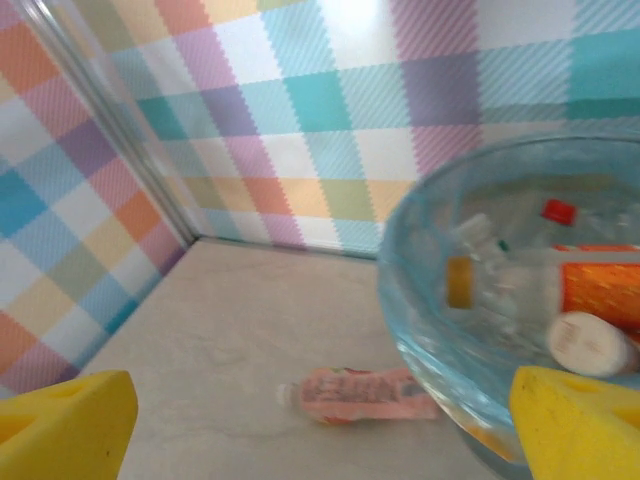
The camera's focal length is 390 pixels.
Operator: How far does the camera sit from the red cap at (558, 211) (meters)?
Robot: approximately 0.389 meters
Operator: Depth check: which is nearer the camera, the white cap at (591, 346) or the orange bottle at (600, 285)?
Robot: the white cap
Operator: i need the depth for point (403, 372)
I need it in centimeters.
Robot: approximately 48.0 centimeters
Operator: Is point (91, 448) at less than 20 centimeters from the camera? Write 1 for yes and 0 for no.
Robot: 1
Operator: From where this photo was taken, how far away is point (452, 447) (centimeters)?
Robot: approximately 45.7 centimeters
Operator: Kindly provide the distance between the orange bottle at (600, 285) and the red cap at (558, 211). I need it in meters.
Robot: approximately 0.162 meters
